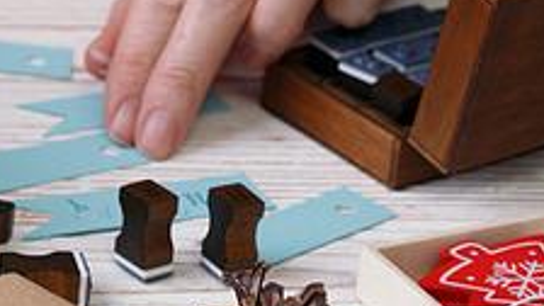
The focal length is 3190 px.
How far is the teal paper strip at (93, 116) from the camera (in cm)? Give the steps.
Edge pixels: (41, 113), (218, 92)
True size: about 5.2 cm
Apparent size = sqrt((218 - 41)^2 + (113 - 92)^2) = 178 px
Distance from the camera = focal length * true size / apparent size = 3190 * 5.2 / 178 = 93.2 cm
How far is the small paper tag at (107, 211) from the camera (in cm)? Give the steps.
Edge pixels: (19, 210), (253, 180)
True size: about 6.3 cm
Apparent size = sqrt((253 - 19)^2 + (210 - 180)^2) = 236 px
Distance from the camera = focal length * true size / apparent size = 3190 * 6.3 / 236 = 85.2 cm
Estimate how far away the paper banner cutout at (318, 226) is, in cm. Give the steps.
Edge pixels: (259, 254), (388, 207)
True size: about 3.7 cm
Apparent size = sqrt((388 - 259)^2 + (254 - 207)^2) = 137 px
Distance from the camera = focal length * true size / apparent size = 3190 * 3.7 / 137 = 86.2 cm
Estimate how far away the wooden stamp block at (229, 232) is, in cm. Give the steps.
Edge pixels: (238, 183), (226, 280)
True size: about 2.5 cm
Apparent size = sqrt((238 - 226)^2 + (280 - 183)^2) = 98 px
Distance from the camera = focal length * true size / apparent size = 3190 * 2.5 / 98 = 81.4 cm
